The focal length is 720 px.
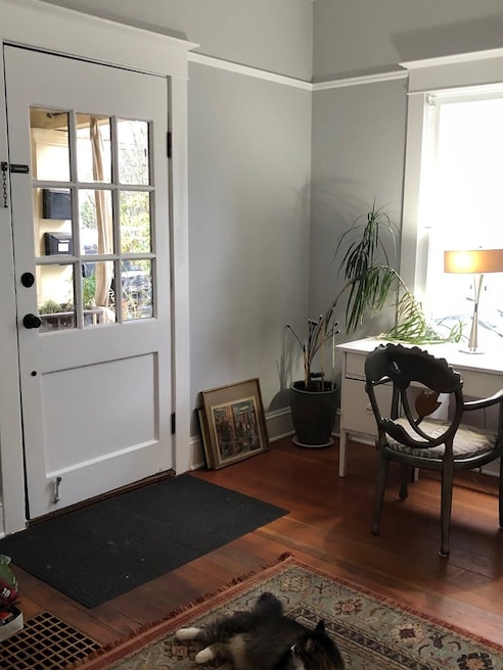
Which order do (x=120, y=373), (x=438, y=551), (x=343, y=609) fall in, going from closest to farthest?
(x=343, y=609)
(x=438, y=551)
(x=120, y=373)

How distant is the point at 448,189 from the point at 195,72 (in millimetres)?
1487

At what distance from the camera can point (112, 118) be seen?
10.9 feet

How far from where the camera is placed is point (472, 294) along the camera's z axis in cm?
396

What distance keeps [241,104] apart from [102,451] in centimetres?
200

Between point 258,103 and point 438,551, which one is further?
point 258,103

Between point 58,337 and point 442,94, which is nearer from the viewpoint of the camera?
point 58,337

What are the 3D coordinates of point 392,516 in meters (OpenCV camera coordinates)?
(0.66, 0.85, 3.35)

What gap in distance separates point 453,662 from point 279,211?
2.76m

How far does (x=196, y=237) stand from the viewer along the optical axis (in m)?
3.82

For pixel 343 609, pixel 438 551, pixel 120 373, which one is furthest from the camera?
pixel 120 373

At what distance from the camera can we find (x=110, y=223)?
338 centimetres

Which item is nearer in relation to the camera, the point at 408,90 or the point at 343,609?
the point at 343,609

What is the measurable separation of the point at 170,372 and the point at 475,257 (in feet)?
5.33

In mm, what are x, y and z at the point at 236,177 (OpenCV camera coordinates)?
(-81, -867, 4003)

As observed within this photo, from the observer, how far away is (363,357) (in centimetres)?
368

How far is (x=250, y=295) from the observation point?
4200 mm

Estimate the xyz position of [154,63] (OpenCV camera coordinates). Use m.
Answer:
(-0.46, -1.28, 3.47)

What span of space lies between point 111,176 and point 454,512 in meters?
2.25

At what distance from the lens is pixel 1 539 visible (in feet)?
10.0

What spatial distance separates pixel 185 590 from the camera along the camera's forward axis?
105 inches

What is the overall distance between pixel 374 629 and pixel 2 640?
122cm

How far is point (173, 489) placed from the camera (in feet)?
12.0
